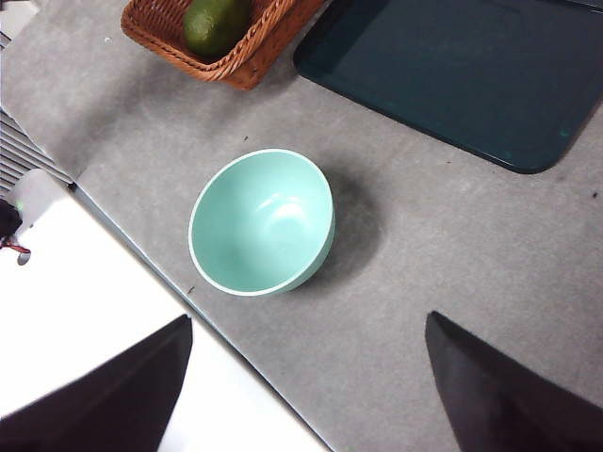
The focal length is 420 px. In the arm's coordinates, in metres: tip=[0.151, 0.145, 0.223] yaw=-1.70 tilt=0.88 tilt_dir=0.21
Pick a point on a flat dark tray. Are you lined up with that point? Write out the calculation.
Flat dark tray: at (452, 75)
Spot straight below the gripper: (418, 385)
Gap right in the picture ≈ 0.056 m
Gap up in the picture ≈ 0.249 m
Picture right, in the arm's axes = (cos(yaw), sin(yaw)) = (cos(-1.70), sin(-1.70)) = (-0.129, -0.992)
Picture up, in the arm's axes = (-sin(yaw), cos(yaw)) = (0.992, -0.129)
Move = gap right × picture right + gap up × picture up = 0.056 × (-0.129, -0.992) + 0.249 × (0.992, -0.129) = (0.240, -0.088) m
Target = tip + move = (0.151, 0.145) + (0.240, -0.088) = (0.391, 0.057) m
Distance to move = √(0.240² + (-0.088)²) = 0.256 m
Lined up (within 0.02 m)? 0.256 ≥ 0.02, so no
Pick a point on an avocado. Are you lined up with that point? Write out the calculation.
Avocado: at (215, 23)
Spot straight below the gripper: (418, 385)
Gap right in the picture ≈ -0.160 m
Gap up in the picture ≈ 0.350 m
Picture right, in the arm's axes = (cos(yaw), sin(yaw)) = (cos(-1.70), sin(-1.70)) = (-0.129, -0.992)
Picture up, in the arm's axes = (-sin(yaw), cos(yaw)) = (0.992, -0.129)
Move = gap right × picture right + gap up × picture up = -0.160 × (-0.129, -0.992) + 0.350 × (0.992, -0.129) = (0.368, 0.114) m
Target = tip + move = (0.151, 0.145) + (0.368, 0.114) = (0.519, 0.259) m
Distance to move = √(0.368² + 0.114²) = 0.385 m
Lined up (within 0.02 m)? 0.385 ≥ 0.02, so no
